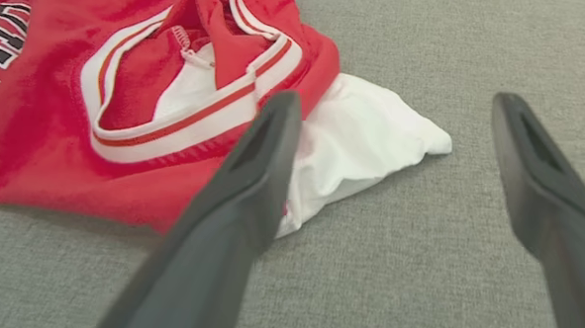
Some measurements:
Q: The point at (342, 276) is how far from the camera?
A: The depth is 18.9 cm.
Q: Note to self: check how much farther the point at (66, 109) is from the camera than the point at (191, 150).
A: It's 3.7 cm deeper.
Q: Which has the larger distance to the camera, the point at (34, 52) or the point at (155, 129)?
A: That's the point at (34, 52).
Q: When you look at this photo, can you tell me which of the two, the point at (400, 261) or the point at (519, 54), is positioned farther away from the camera that took it?
A: It's the point at (519, 54).
Q: The point at (191, 150) from the point at (519, 54), distance?
A: About 20.1 cm, straight-line.
